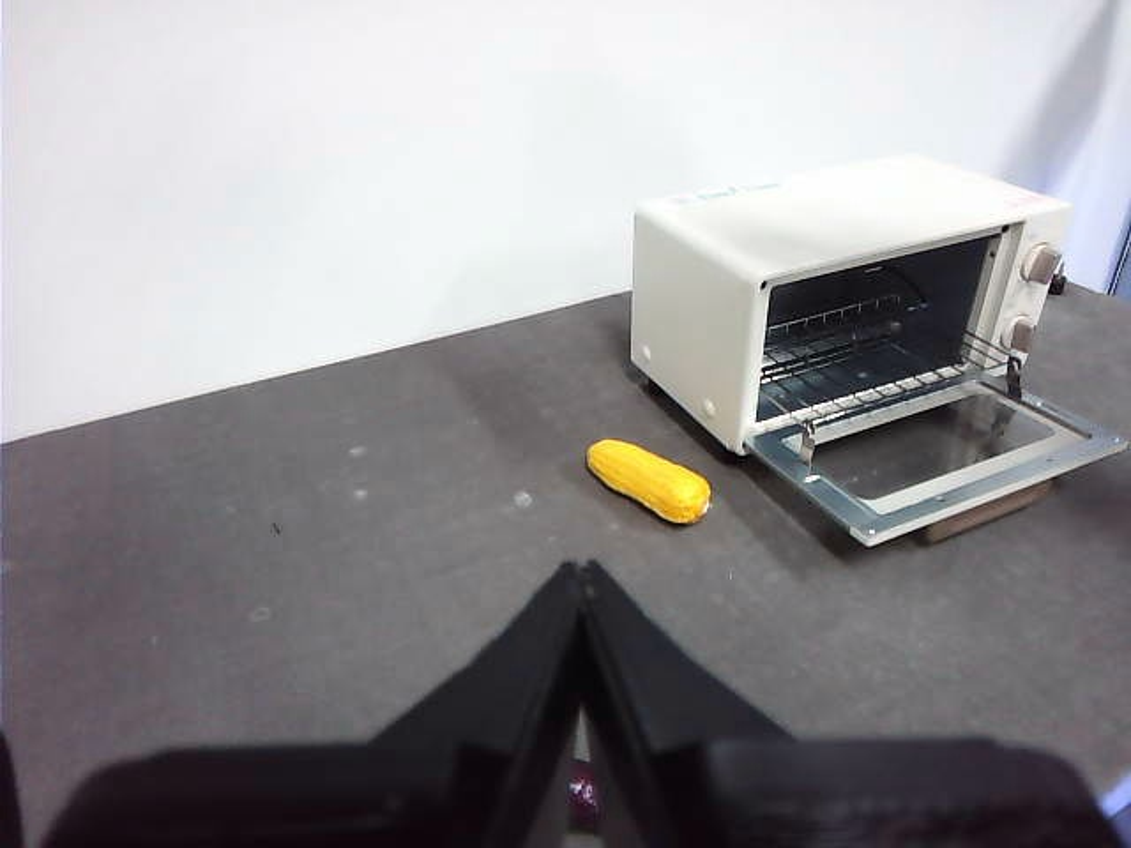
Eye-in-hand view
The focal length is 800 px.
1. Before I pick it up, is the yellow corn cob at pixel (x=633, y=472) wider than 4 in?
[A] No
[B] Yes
[A]
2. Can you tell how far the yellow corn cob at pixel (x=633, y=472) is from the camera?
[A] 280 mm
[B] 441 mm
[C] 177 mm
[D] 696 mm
[D]
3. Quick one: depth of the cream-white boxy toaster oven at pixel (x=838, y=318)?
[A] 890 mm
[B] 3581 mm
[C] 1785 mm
[A]
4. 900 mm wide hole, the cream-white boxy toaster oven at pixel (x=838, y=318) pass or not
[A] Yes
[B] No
[A]
